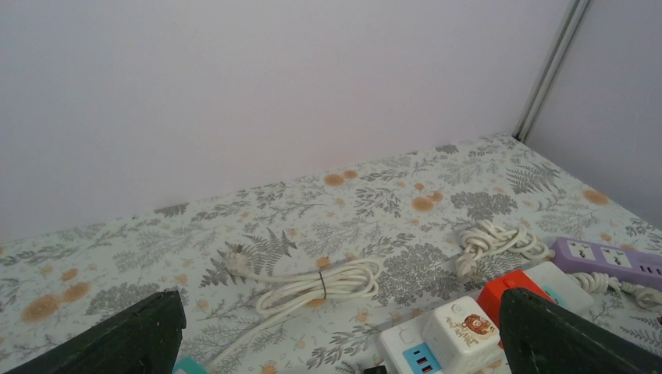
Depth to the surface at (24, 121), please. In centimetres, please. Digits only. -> 44.1
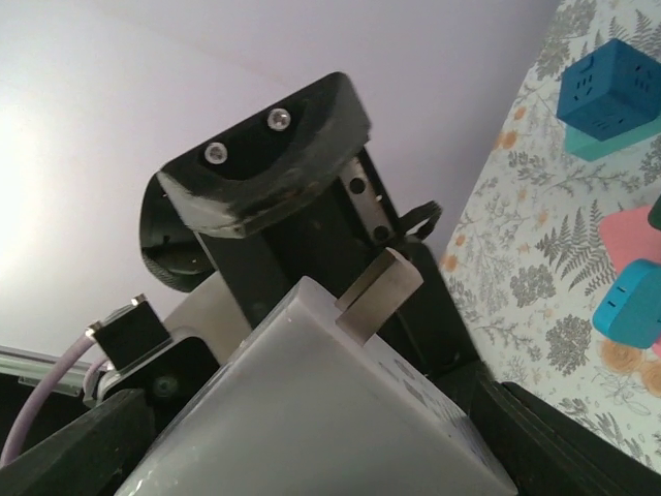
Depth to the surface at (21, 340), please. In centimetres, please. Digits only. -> 70.7
